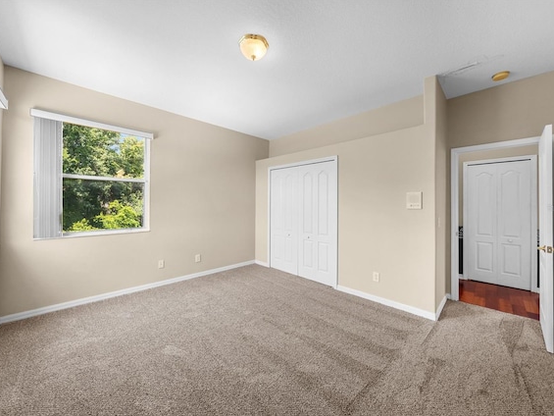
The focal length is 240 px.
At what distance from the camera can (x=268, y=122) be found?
4.18 meters

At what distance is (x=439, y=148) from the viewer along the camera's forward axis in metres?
2.86

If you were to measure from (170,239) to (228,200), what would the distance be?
1301 millimetres

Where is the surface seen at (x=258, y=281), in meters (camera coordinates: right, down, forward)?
(-0.31, 1.20, 3.90)

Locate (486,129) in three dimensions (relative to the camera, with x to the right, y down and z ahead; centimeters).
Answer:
(257, -97, 302)

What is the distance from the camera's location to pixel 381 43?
2.17 meters

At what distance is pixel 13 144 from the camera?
8.00 ft

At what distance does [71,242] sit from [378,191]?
3.91 metres

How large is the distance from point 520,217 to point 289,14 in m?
4.41

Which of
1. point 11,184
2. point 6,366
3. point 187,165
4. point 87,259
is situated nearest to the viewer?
point 6,366

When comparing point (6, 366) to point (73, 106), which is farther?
point (73, 106)

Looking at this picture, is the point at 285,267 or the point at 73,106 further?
the point at 285,267

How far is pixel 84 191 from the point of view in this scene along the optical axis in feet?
9.71

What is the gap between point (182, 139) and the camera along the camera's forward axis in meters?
3.84

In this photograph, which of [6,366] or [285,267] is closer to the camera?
[6,366]

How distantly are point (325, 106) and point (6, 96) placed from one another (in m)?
3.77

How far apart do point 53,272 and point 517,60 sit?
17.9 feet

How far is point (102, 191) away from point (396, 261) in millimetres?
3919

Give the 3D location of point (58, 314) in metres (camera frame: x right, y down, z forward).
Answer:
(-2.51, 1.22, 2.63)

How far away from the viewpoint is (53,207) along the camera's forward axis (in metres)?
2.67

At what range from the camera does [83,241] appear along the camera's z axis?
290 cm

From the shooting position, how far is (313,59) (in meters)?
2.40

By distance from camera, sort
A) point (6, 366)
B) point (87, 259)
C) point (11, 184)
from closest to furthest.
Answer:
point (6, 366) < point (11, 184) < point (87, 259)
